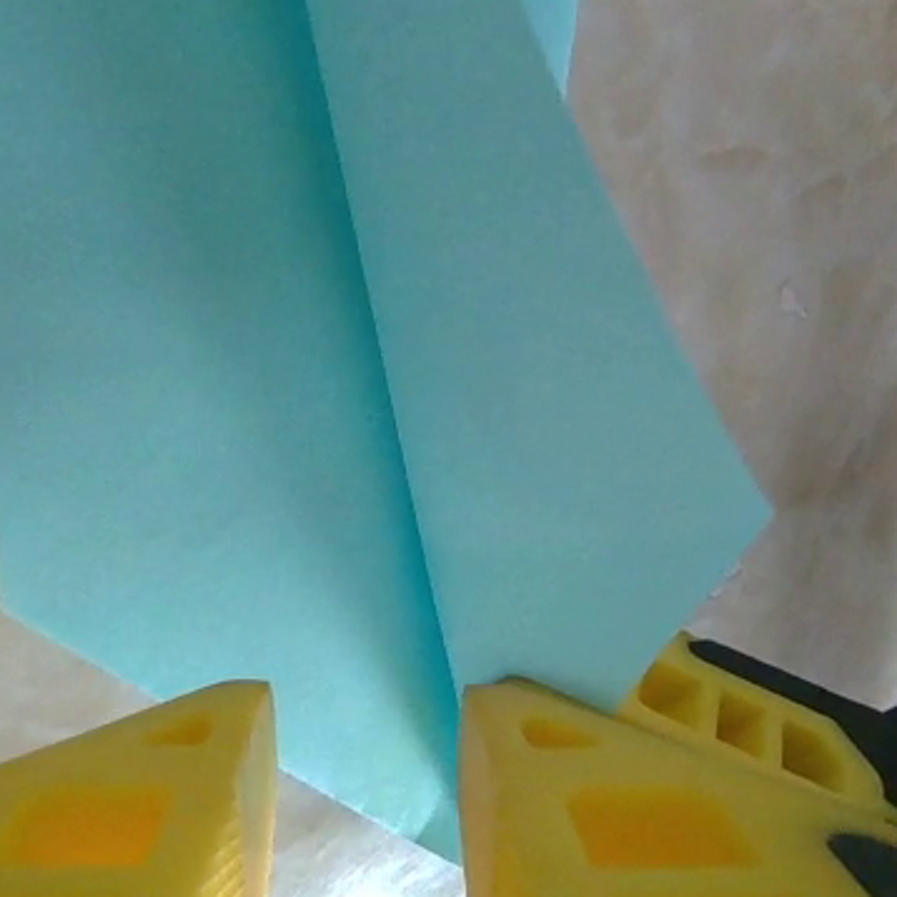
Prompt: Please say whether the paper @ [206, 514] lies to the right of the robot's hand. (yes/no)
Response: no

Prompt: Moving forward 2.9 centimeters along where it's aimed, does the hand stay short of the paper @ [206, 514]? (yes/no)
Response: yes

